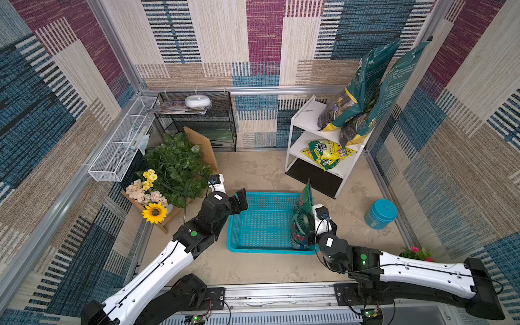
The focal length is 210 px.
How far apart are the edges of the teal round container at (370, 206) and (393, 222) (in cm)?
10.5
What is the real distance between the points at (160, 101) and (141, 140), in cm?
24.1
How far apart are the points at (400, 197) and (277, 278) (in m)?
0.707
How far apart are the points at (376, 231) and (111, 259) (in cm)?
108.5
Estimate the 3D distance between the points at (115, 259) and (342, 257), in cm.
82.6
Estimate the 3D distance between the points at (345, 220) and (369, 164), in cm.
40.9
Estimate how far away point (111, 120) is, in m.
0.782
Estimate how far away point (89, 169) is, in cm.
63.6
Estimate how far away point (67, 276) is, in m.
0.597
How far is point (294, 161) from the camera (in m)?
1.149
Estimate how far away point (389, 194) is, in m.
1.074
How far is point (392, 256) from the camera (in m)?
0.527
